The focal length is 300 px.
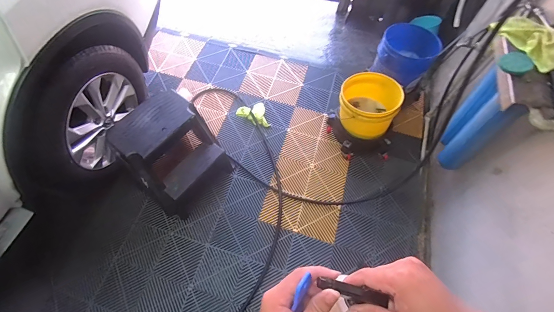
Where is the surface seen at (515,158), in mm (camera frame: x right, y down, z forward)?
(881, 10, 1163)

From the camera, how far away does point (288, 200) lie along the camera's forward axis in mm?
1587

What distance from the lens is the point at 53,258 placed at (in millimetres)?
1256

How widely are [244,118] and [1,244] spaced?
127.3cm

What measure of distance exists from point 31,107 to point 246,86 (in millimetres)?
1235

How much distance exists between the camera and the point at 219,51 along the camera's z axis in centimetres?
215.4

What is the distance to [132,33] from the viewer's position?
1369 mm

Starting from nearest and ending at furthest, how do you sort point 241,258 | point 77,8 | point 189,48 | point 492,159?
point 77,8
point 492,159
point 241,258
point 189,48

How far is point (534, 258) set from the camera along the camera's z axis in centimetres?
92.2

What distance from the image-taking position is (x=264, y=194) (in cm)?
160.3

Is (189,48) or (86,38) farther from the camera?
(189,48)

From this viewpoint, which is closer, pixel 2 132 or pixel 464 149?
pixel 2 132

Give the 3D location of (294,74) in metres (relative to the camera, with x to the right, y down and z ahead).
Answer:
(0.119, -0.563, 2.059)

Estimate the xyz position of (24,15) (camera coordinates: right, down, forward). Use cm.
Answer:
(-78.4, -43.5, 86.4)

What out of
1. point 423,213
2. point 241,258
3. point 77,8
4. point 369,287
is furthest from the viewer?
point 423,213

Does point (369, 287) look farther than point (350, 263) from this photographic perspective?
No

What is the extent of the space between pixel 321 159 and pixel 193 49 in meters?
1.26

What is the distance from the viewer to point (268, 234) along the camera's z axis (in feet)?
4.91

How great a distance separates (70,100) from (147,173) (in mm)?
427

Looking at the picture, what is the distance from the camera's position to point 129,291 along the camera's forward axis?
133.1cm

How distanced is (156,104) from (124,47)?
0.31 metres

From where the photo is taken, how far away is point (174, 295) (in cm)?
134.3

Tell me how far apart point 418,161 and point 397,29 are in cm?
73.1
